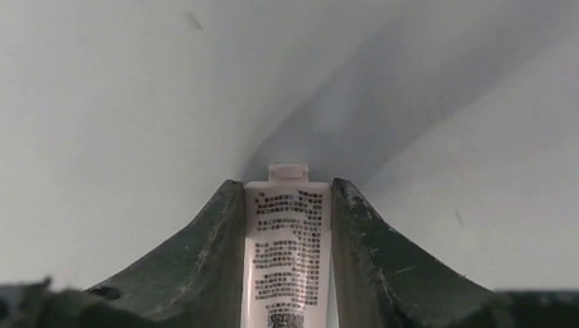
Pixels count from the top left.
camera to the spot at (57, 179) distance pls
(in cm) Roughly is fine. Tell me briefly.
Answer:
That's 16 cm.
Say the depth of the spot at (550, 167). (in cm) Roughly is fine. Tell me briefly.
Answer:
The camera is 15 cm from the spot at (550, 167).
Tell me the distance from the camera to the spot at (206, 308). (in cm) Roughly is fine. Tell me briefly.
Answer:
I'd estimate 7 cm.
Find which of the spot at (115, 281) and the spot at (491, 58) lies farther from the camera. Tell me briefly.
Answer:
The spot at (491, 58) is further away.
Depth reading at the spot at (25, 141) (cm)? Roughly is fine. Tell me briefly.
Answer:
About 15 cm from the camera.
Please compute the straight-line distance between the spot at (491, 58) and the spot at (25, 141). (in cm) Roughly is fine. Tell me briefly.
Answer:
About 13 cm apart.
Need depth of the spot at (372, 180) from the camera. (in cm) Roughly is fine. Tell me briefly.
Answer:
Approximately 15 cm.
